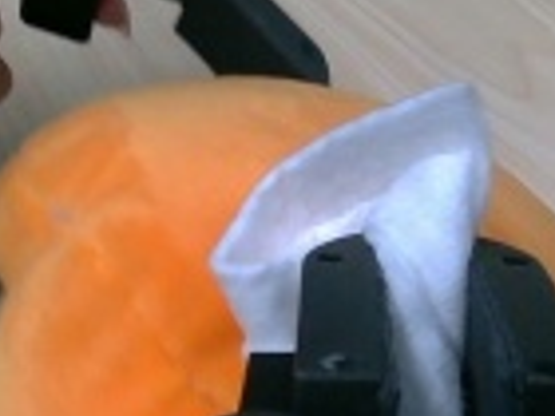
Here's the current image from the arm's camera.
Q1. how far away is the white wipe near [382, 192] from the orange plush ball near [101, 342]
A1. 1.7 inches

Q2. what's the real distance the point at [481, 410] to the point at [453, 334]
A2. 0.5 inches

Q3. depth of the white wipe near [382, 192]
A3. 4.6 inches

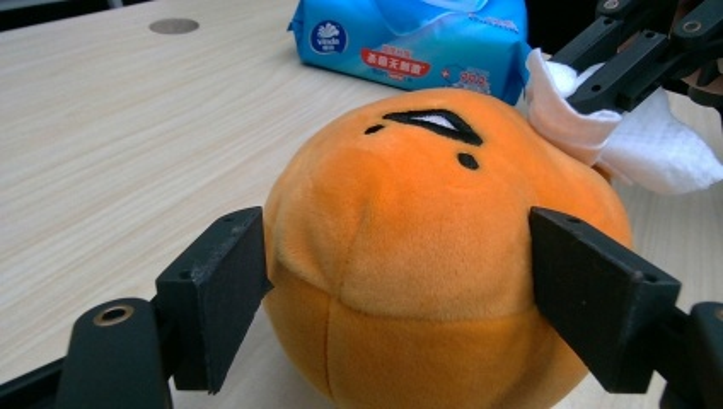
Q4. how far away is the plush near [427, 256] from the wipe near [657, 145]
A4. 4.7 inches

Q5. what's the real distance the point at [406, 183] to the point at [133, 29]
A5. 16.6 inches

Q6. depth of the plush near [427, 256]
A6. 2.9 inches

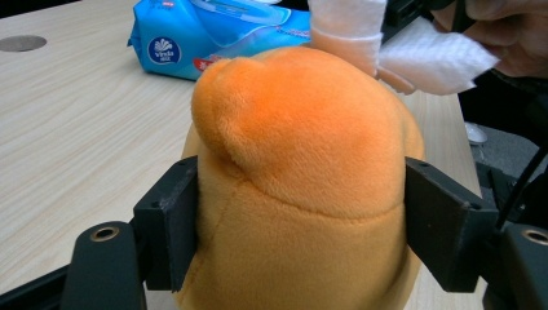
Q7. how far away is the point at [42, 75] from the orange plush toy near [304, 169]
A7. 13.5 inches

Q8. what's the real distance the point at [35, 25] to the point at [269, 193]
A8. 18.8 inches

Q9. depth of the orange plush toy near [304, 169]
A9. 2.4 inches

